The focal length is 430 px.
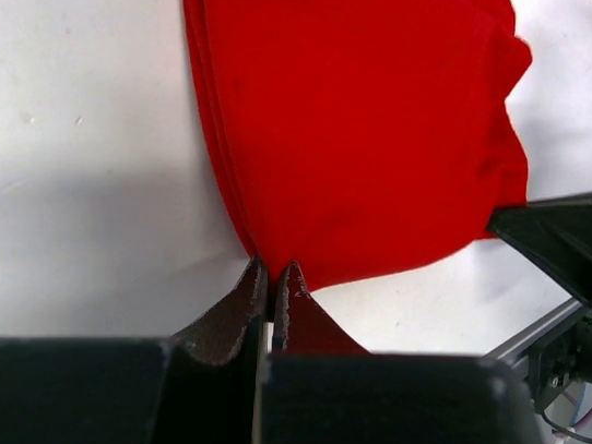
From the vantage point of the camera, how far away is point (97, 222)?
14.8 centimetres

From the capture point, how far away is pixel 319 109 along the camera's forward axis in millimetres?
189

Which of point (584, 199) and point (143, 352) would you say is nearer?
point (143, 352)

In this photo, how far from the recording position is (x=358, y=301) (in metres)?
0.240

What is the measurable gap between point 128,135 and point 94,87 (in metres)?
0.019

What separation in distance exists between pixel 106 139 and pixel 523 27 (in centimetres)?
32.4

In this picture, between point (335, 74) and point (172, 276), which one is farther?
point (335, 74)

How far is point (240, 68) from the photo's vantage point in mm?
166

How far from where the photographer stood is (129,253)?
0.513 feet

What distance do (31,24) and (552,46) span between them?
38.9 cm

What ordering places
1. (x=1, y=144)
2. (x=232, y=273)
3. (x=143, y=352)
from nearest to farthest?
(x=143, y=352)
(x=1, y=144)
(x=232, y=273)

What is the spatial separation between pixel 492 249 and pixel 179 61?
10.73 inches

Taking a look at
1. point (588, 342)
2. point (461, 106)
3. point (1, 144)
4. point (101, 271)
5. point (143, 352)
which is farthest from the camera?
point (588, 342)

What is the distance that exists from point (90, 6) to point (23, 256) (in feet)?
0.278

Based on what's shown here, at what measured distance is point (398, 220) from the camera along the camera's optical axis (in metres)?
0.229

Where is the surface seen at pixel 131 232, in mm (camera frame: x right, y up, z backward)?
(-60, -4, -156)

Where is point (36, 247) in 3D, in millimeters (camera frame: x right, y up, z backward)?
(-84, -8, -137)

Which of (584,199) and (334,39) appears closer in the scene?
(334,39)

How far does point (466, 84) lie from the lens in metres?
0.251

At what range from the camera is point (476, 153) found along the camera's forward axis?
261 mm

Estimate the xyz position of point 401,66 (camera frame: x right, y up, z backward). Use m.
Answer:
(0.054, 0.080, -0.218)

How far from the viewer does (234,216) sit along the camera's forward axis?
17.3 cm

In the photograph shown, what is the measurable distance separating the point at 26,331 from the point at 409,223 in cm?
18.1
